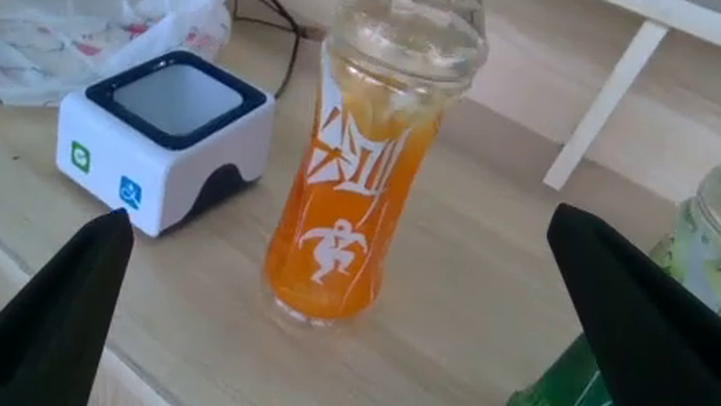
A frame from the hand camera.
> Quick one: in the image, is the orange-label bottle right of the white scanner box at <163, 129> or left of it?
right
> Which way across the photo must the white scanner box at <163, 129> be dragged so that it reaches the white shopping bag at <2, 27>? Answer right or left.
left
> Check this for me: is the white scanner box at <163, 129> narrower than 20 centimetres? Write 1 for yes and 0 for no.
1
> The white shopping bag at <2, 27> stays where it is. Does the orange-label bottle need to move up or down in the image to get there?
up
> quick depth q: does the orange-label bottle need to go farther from the cam or closer to the cam to get to the white shopping bag at <2, 27>?
farther
> depth check: moving the orange-label bottle to the white scanner box at <163, 129>, does it go closer to the camera or farther from it?
farther
